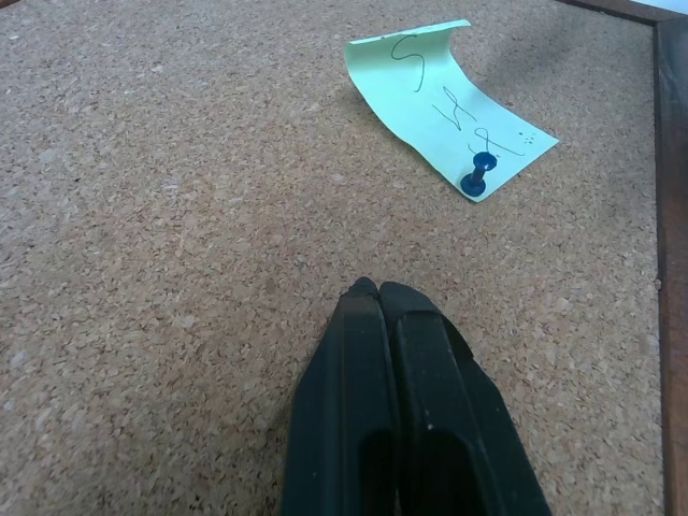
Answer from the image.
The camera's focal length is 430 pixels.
Question: What's the camera's distance to the blue pushpin located at (477, 177), in cm?
Answer: About 12.9 cm

Question: What distance is the spot at (670, 363) from the camera at, in cm?
Answer: About 10.4 cm

Question: How far does the spot at (149, 105) lie from the point of view of this shot, in cm?
Answer: About 14.3 cm

Question: I'd like the distance from the camera to the spot at (492, 304). Give it in cm.
Answer: About 10.9 cm

Question: Can you tell me whether the spot at (307, 295) or the spot at (74, 49) is closer to the camera?
Answer: The spot at (307, 295)

Question: what's the real distance the spot at (492, 304) to the blue pushpin located at (477, 177)
Give it in cm.
Answer: About 4.1 cm

